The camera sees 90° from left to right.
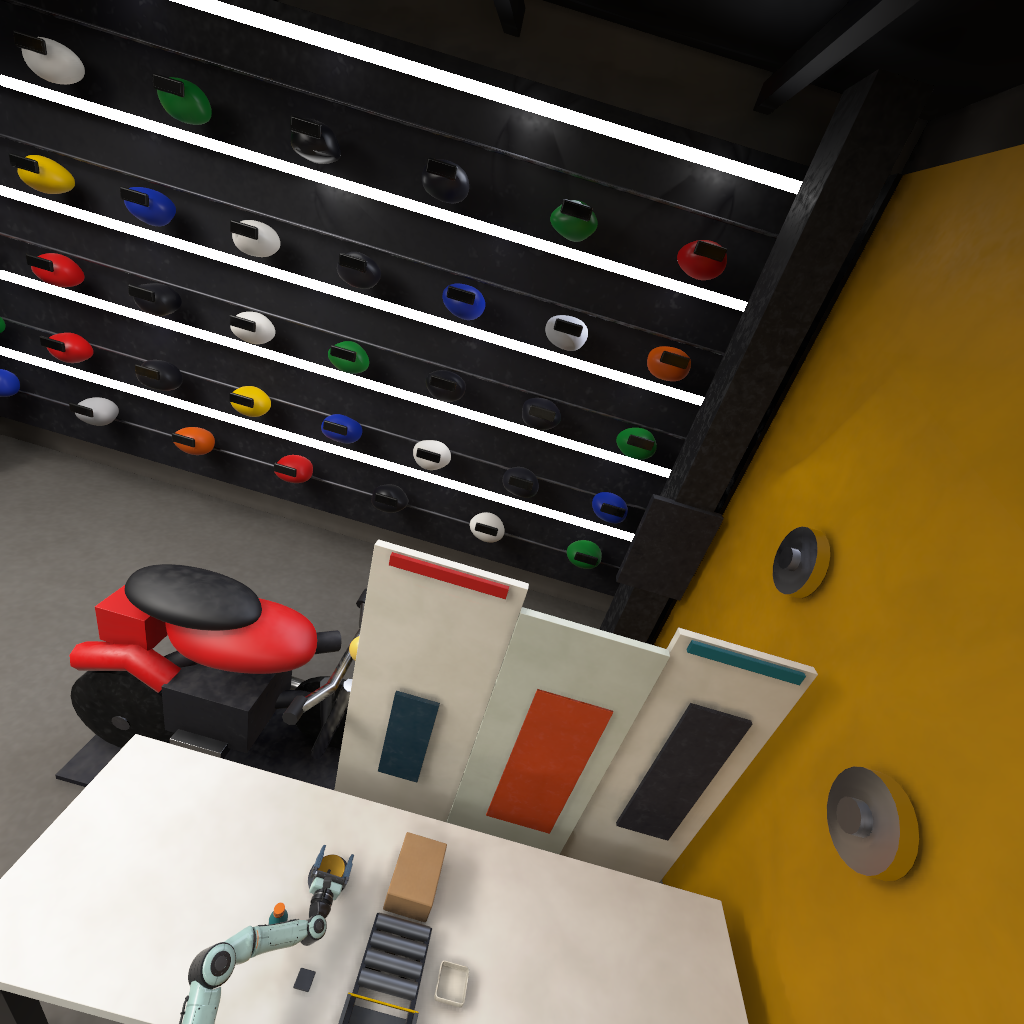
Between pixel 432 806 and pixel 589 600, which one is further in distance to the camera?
pixel 589 600

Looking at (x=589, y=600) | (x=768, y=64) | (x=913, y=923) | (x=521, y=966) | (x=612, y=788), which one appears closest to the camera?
(x=913, y=923)

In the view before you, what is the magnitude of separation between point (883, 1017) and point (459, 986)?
1260 mm

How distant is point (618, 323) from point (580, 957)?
342.2 centimetres

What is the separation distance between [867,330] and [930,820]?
2135mm

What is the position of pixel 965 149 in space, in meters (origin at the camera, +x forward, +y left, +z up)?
(2.714, -2.428, 1.941)

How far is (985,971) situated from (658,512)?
2403 mm

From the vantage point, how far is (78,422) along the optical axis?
4500 mm

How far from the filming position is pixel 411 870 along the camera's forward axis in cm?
178.8

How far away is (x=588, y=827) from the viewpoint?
2.497 metres

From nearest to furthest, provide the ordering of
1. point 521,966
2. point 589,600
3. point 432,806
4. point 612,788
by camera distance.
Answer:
1. point 521,966
2. point 612,788
3. point 432,806
4. point 589,600

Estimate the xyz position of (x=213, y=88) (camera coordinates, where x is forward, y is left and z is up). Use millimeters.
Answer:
(3276, 1929, 2736)

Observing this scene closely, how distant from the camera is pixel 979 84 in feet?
8.416

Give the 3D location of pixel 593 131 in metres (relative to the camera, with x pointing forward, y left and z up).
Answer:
(3.144, -0.506, 2.360)

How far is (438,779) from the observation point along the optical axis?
2.467 metres

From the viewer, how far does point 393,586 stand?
77.73 inches

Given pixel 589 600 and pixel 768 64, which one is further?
pixel 589 600

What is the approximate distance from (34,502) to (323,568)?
7.892 ft

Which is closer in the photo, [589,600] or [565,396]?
[565,396]

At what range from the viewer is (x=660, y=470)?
397.5 centimetres

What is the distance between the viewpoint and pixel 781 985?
1.861 m

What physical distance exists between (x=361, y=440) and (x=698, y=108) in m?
3.303

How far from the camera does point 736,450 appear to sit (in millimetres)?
3171
